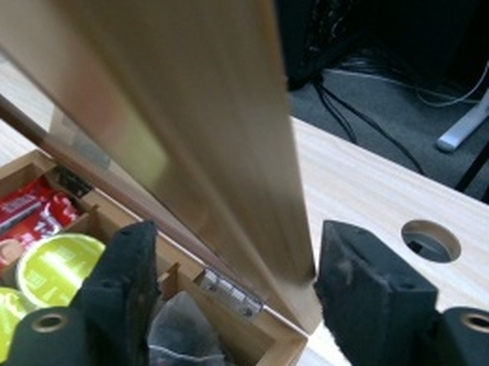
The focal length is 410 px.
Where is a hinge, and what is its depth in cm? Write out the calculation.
Location: (215, 284)
Endpoints: (203, 276), (258, 313)
Apparent size = √((258 - 203)² + (313 - 276)²) = 66 px
Real size ≈ 3.6 cm
Depth = focal length × real size / apparent size = 410 × 3.6 / 66 = 22.4 cm
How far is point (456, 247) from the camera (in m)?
0.356
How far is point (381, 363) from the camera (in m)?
0.074
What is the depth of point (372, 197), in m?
0.391
